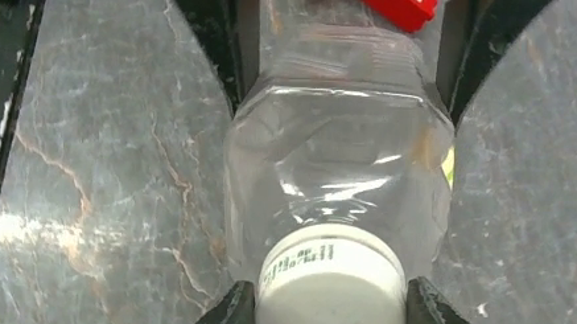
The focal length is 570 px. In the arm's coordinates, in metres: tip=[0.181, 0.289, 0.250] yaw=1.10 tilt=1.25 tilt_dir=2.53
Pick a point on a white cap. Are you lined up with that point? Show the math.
White cap: at (332, 274)
Where the gripper would land if lowered straight down: (333, 288)
Error right in the picture ≈ -0.006 m
Error up in the picture ≈ -0.001 m
Picture right, in the arm's axes = (cos(yaw), sin(yaw)) = (cos(1.10), sin(1.10)) = (0.454, 0.891)
Picture up, in the arm's axes = (-sin(yaw), cos(yaw)) = (-0.891, 0.454)
Move = error right * picture right + error up * picture up = -0.006 * (0.454, 0.891) + (-0.001) * (-0.891, 0.454) = (-0.002, -0.006) m
Target = tip + move = (0.181, 0.289) + (-0.002, -0.006) = (0.179, 0.283) m
Distance to move = sqrt((-0.002)^2 + (-0.006)^2) = 0.006 m
Lined up (within 0.02 m)? 0.006 < 0.02, so yes
